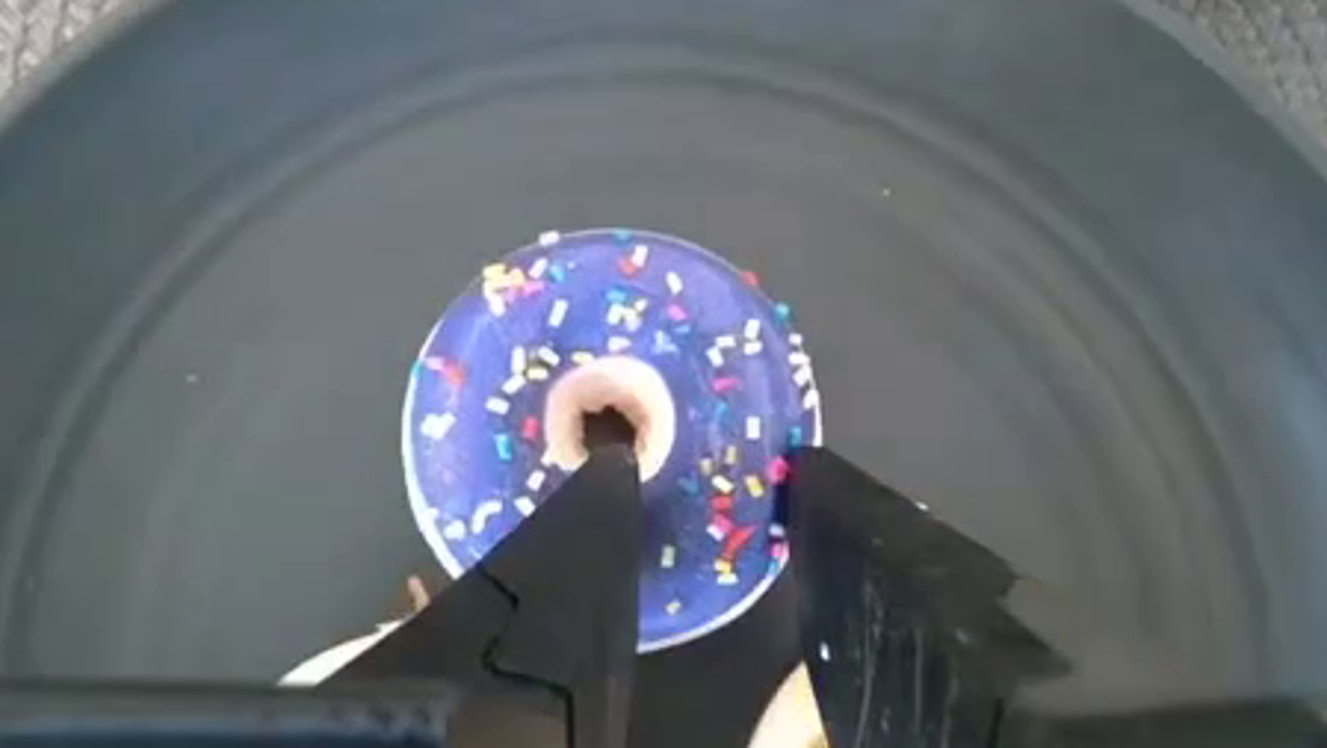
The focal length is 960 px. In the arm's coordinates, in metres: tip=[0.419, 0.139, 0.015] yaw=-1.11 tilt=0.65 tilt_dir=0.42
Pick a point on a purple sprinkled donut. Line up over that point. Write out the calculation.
Purple sprinkled donut: pixel (607, 433)
Going straight down, the gripper lands at: (705, 514)
Gap right in the picture ≈ -0.011 m
Gap up in the picture ≈ 0.009 m
Picture right, in the arm's axes = (cos(yaw), sin(yaw)) = (cos(-1.11), sin(-1.11)) = (0.445, -0.896)
Picture up, in the arm's axes = (-sin(yaw), cos(yaw)) = (0.896, 0.445)
Move = gap right * picture right + gap up * picture up = -0.011 * (0.445, -0.896) + 0.009 * (0.896, 0.445) = (0.003, 0.014) m
New position = tip + move = (0.419, 0.139) + (0.003, 0.014) = (0.422, 0.153) m
Length of the move = sqrt(0.003^2 + 0.014^2) = 0.014 m
Already lined up (within 0.02 m)? 0.014 < 0.02, so yes
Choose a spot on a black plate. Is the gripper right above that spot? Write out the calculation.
Black plate: pixel (25, 418)
Going straight down, the gripper lands at: (705, 514)
Gap right in the picture ≈ -0.081 m
Gap up in the picture ≈ 0.011 m
Picture right, in the arm's axes = (cos(yaw), sin(yaw)) = (cos(-1.11), sin(-1.11)) = (0.445, -0.896)
Picture up, in the arm's axes = (-sin(yaw), cos(yaw)) = (0.896, 0.445)
Move = gap right * picture right + gap up * picture up = -0.081 * (0.445, -0.896) + 0.011 * (0.896, 0.445) = (-0.026, 0.077) m
New position = tip + move = (0.419, 0.139) + (-0.026, 0.077) = (0.393, 0.216) m
Length of the move = sqrt((-0.026)^2 + 0.077^2) = 0.081 m
Lined up (within 0.02 m)? 0.081 >= 0.02, so no
